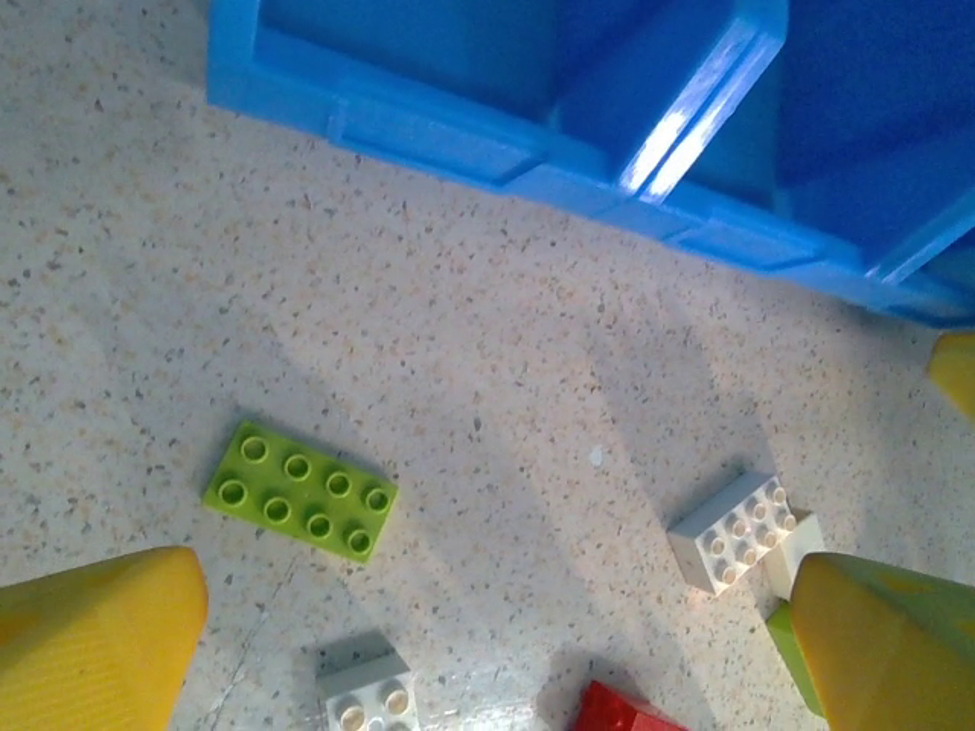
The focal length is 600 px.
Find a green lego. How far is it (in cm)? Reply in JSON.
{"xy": [271, 480], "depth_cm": 20.9}
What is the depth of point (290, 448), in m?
0.213
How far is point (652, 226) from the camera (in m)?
0.254
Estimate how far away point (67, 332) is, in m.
0.194
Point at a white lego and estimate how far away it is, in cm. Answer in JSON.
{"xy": [725, 536], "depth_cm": 28.5}
